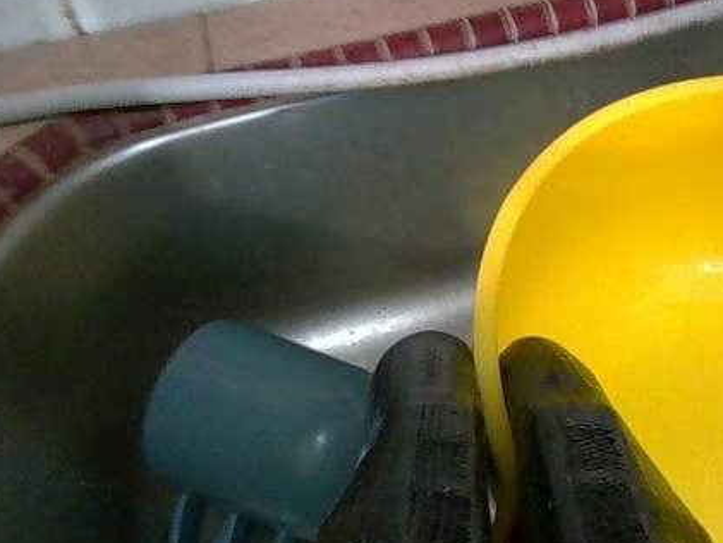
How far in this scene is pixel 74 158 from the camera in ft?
0.955

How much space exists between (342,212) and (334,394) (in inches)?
3.70

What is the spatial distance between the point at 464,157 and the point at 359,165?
5.1 centimetres

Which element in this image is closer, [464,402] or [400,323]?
[464,402]

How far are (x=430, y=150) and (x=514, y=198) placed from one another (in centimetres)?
22.6

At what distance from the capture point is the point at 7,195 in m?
0.276

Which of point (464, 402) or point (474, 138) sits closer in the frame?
point (464, 402)

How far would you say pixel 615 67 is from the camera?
12.27 inches

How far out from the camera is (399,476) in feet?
0.216

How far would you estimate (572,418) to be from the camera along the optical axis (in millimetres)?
70

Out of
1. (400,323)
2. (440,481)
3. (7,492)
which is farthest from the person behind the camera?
(400,323)

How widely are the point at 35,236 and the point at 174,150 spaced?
6.4 cm

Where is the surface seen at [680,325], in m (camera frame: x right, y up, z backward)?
(0.070, -0.012, -0.144)

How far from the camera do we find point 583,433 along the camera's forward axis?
67 millimetres

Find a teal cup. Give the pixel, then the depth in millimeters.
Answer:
(255, 425), 284 millimeters

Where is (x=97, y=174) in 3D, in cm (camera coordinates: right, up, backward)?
(-10.4, 3.8, -29.0)

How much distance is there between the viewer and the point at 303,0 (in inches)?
13.68

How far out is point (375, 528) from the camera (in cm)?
6.1
